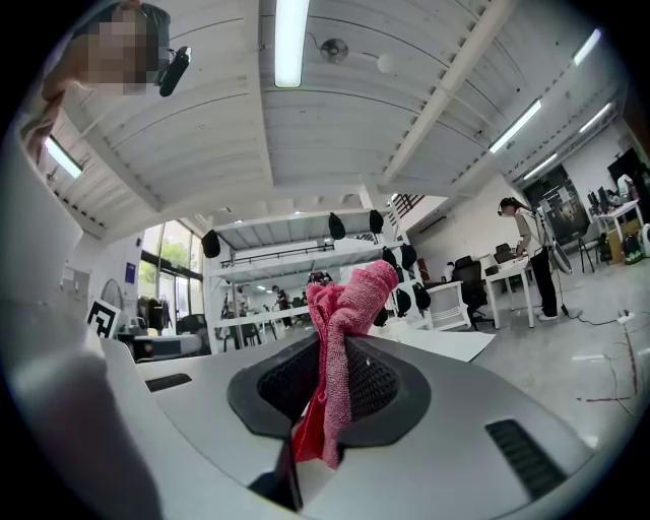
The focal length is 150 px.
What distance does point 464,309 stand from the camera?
4.341ft

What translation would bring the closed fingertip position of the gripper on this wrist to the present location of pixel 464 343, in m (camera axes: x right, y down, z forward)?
(0.645, 0.360, 0.441)

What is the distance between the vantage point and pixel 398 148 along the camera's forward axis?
1.975 m

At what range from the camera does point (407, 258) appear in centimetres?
142.2

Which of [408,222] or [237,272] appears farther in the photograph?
[408,222]

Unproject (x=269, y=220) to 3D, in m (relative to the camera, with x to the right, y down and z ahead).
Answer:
(-0.589, -0.353, 1.356)

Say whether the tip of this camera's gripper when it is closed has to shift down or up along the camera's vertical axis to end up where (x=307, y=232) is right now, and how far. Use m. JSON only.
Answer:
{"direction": "up", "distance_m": 0.367}

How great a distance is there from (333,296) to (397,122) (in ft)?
8.091

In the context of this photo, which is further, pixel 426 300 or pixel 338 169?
pixel 338 169

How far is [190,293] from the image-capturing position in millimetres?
4466

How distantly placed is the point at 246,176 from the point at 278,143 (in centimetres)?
70.3

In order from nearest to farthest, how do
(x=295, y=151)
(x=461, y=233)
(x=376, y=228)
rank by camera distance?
(x=376, y=228), (x=295, y=151), (x=461, y=233)

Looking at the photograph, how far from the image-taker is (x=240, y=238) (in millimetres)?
1532

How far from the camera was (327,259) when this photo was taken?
1.557 m

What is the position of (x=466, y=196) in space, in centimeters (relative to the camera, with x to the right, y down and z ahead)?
(397.2, -184.2, 351.2)

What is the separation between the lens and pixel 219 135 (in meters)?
1.208

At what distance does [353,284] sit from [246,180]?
2.571 m

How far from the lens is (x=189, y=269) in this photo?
4.627m

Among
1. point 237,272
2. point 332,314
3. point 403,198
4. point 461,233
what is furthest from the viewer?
point 403,198

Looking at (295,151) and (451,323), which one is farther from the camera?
(295,151)

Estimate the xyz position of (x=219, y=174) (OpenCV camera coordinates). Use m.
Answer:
(-1.577, -1.182, 1.707)

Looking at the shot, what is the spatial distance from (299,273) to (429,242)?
527.1 cm

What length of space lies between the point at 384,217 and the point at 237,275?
176.3 cm

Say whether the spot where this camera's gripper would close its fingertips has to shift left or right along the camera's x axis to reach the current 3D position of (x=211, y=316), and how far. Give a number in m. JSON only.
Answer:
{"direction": "left", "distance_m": 0.964}

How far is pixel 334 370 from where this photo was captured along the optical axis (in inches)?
3.51

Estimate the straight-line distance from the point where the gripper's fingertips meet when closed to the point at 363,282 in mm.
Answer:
46

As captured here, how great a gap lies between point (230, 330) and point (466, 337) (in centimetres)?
293.6
